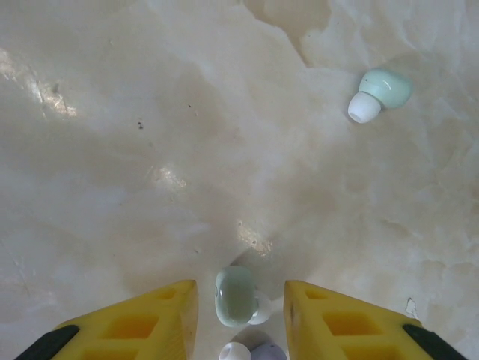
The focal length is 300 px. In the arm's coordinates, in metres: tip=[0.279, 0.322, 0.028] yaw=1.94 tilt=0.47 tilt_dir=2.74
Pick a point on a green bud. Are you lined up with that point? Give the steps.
Green bud: at (236, 295)
Going straight down, the gripper lands at: (230, 279)
Error right in the image ~ 0.001 m
Error up in the image ~ -0.005 m
Image right, in the arm's axes = (cos(yaw), sin(yaw)) = (cos(1.94), sin(1.94)) = (-0.361, 0.933)
Image up, in the arm's axes = (-sin(yaw), cos(yaw)) = (-0.933, -0.361)
Move = error right * image right + error up * image up = 0.001 * (-0.361, 0.933) + (-0.005) * (-0.933, -0.361) = (0.004, 0.003) m
Target = tip + move = (0.279, 0.322) + (0.004, 0.003) = (0.283, 0.325) m
Distance to move = sqrt(0.004**2 + 0.003**2) = 0.005 m
Lined up (within 0.02 m)? 0.005 < 0.02, so yes
